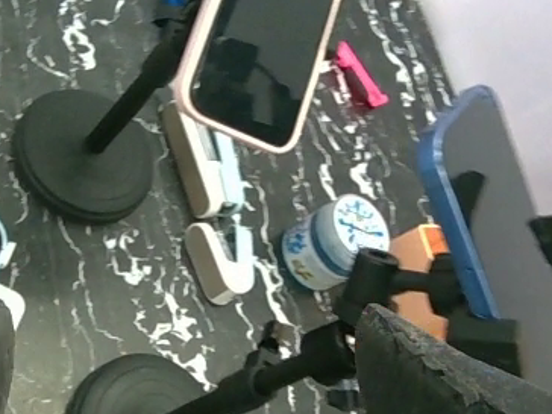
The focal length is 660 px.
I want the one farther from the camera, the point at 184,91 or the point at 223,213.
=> Looks like the point at 223,213.
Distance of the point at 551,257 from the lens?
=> Its depth is about 0.27 metres.
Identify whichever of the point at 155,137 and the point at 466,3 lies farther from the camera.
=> Looks like the point at 466,3.
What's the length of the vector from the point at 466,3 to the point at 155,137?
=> approx 0.57 metres
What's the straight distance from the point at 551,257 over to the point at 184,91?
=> It's about 0.17 metres.
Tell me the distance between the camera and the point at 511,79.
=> Estimated at 0.89 metres.
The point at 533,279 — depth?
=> It's 0.25 metres away.
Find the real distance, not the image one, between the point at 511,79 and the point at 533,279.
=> About 0.70 metres, straight-line.
